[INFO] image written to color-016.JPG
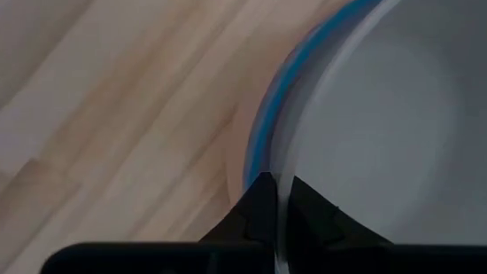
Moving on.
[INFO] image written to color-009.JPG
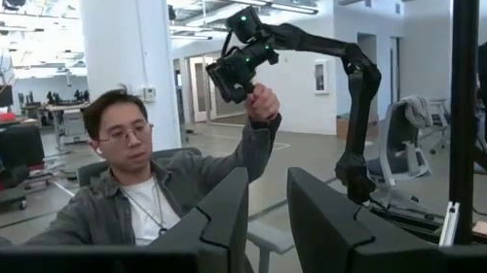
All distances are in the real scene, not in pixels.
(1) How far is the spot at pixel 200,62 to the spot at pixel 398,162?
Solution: Looks like 4363 mm.
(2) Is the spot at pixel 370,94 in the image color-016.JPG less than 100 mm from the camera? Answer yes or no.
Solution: no
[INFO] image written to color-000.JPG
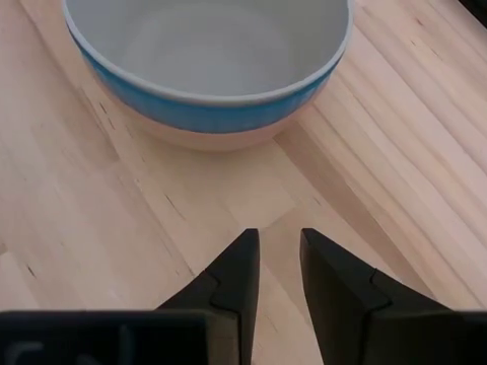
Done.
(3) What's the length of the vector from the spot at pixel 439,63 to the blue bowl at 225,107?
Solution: Around 257 mm, point to point.
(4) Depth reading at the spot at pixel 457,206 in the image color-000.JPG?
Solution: Roughly 266 mm from the viewpoint.
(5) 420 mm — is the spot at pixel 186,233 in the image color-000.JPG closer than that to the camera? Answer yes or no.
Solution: yes
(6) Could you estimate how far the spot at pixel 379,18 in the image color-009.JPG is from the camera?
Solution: That's 5593 mm.
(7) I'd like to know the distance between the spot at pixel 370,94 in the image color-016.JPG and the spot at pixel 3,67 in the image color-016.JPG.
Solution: Best guess: 185 mm.
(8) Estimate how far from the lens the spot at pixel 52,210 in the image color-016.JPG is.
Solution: The camera is 164 mm from the spot at pixel 52,210 in the image color-016.JPG.
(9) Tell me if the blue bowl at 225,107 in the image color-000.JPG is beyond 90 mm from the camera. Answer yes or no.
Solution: yes
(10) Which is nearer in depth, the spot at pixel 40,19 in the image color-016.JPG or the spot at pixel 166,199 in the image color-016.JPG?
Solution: The spot at pixel 40,19 in the image color-016.JPG is in front.
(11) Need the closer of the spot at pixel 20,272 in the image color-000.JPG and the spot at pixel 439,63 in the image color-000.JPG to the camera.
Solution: That's the spot at pixel 20,272 in the image color-000.JPG.
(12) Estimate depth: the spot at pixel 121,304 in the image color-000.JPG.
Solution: Around 216 mm.
